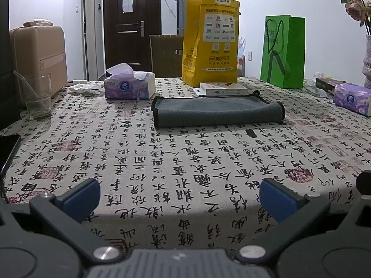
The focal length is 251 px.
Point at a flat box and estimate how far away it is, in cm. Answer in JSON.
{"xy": [223, 89], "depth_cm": 72.9}
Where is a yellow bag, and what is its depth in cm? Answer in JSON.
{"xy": [212, 42], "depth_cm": 78.3}
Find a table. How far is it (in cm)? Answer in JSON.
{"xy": [148, 164], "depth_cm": 37.1}
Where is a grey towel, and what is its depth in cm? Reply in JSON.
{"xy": [217, 112], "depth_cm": 51.3}
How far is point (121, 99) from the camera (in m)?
0.701
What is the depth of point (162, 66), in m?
1.541
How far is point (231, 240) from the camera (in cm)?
28.1
